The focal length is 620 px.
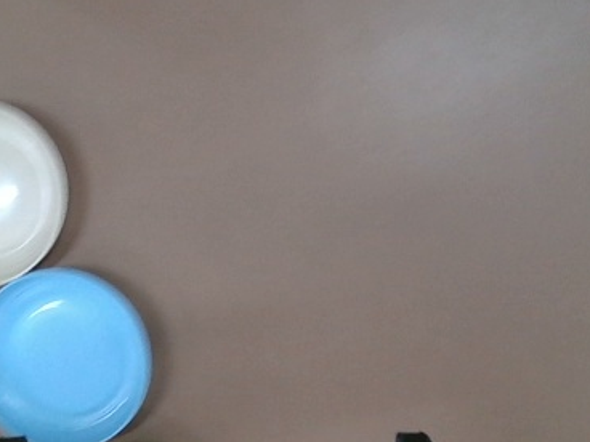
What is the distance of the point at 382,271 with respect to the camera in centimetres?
65.4

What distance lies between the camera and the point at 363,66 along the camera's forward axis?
639mm

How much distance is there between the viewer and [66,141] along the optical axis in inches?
25.76

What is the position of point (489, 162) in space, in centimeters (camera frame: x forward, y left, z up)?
(64.1, -19.7, 5.9)

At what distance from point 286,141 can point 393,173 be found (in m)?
0.116

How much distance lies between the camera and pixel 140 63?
25.41 inches

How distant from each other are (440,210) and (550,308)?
15.1cm

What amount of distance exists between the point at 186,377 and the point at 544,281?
38.7 centimetres

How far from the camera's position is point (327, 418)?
2.183ft

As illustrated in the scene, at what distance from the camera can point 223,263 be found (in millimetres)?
658

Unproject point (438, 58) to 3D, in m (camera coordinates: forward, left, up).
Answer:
(0.639, -0.145, 0.166)

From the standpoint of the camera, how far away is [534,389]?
657 mm

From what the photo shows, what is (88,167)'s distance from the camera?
2.149 ft

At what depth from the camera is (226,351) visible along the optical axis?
2.181ft

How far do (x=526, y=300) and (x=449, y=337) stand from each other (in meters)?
0.087

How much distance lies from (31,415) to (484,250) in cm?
51.9

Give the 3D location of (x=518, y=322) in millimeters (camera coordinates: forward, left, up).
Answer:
(653, -230, -105)

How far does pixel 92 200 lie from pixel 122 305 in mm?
117
